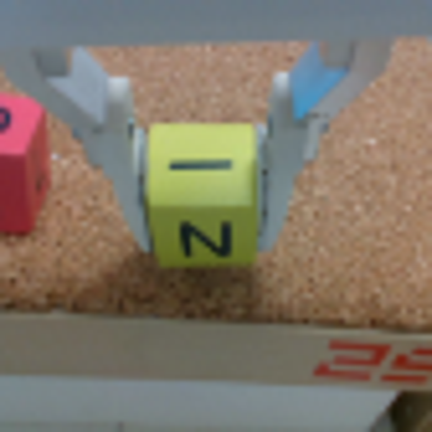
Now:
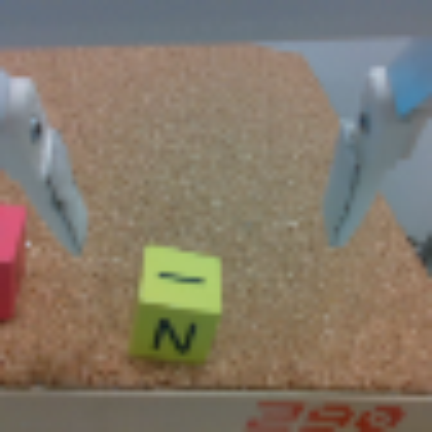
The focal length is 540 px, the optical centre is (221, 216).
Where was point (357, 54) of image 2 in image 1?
out of view
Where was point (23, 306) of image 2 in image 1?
[45, 219]
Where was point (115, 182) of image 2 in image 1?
[159, 94]
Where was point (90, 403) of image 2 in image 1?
[121, 333]
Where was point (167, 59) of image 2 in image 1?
out of view
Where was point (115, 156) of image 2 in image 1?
[160, 69]
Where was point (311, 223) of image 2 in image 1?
[393, 141]
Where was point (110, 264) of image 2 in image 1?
hidden
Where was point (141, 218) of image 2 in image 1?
hidden
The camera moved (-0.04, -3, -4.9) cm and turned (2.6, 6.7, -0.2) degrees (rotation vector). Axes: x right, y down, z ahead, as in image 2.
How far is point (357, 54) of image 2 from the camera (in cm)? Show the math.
Match in image 1: out of view, so can't triangulate
Estimated depth ~ 77.7 cm
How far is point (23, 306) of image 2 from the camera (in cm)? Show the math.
Match in image 1: (45, 219)
Lens distortion: small
Without the rotation = (45, 219) rotated by (-2.6, -6.7, 0.2) degrees = (-28, 244)
Parallax in y = 244 - 306 = -62 px
Pixels from centre = 244 - 216 = 28 px
Depth = (focal length * move down - pixels from centre * move ahead) / parallax = (540 * (-3) - 28 * (-4.9)) / (-62) = (-1620 - (-137.2)) / (-62) = -1482.8 / (-62) = 23.9 cm
